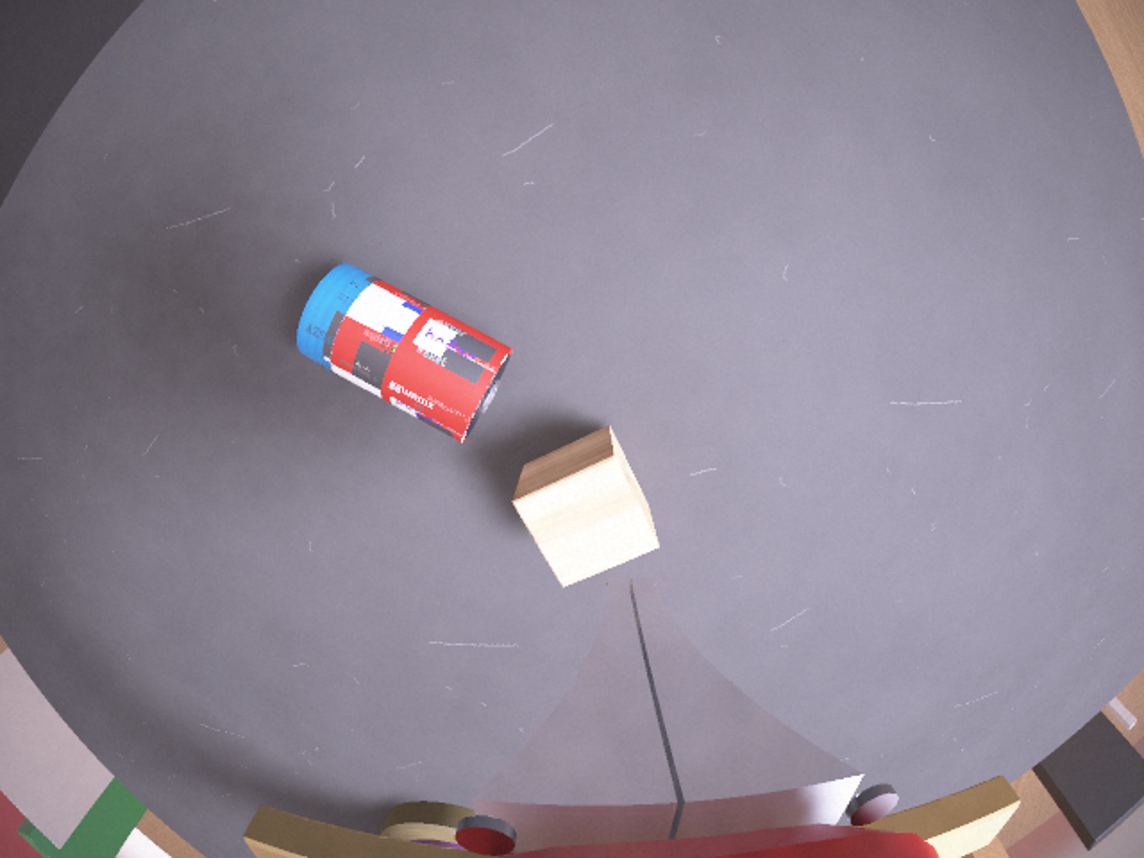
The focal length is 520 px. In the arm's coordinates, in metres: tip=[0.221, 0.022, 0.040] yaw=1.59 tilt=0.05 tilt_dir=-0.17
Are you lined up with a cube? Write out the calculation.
Cube: at (585, 508)
Going straight down, the gripper lands at: (614, 498)
Error right in the picture ≈ -0.009 m
Error up in the picture ≈ -0.003 m
Picture right, in the arm's axes = (cos(yaw), sin(yaw)) = (cos(1.59), sin(1.59)) = (-0.019, 1.000)
Picture up, in the arm's axes = (-sin(yaw), cos(yaw)) = (-1.000, -0.019)
Move = error right · picture right + error up · picture up = -0.009 · (-0.019, 1.000) + (-0.003) · (-1.000, -0.019) = (0.003, -0.009) m
Goal = tip + move = (0.221, 0.022) + (0.003, -0.009) = (0.224, 0.013) m
Distance to move = √(0.003² + (-0.009)²) = 0.009 m
Lined up (within 0.02 m)? 0.009 < 0.02, so yes
